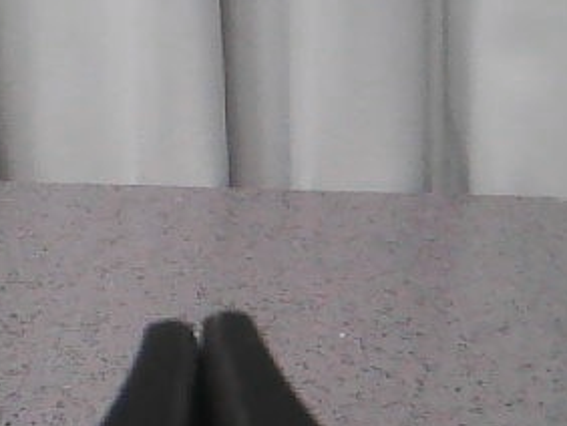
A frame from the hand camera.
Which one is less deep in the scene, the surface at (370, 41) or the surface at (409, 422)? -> the surface at (409, 422)
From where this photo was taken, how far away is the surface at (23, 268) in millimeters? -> approx. 567 mm
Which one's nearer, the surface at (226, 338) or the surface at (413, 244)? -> the surface at (226, 338)
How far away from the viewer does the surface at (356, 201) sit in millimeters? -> approx. 677 mm
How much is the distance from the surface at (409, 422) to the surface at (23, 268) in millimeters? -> approx. 245 mm
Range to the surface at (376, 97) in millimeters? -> approx. 679 mm
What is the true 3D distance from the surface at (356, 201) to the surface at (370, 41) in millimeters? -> approx. 109 mm
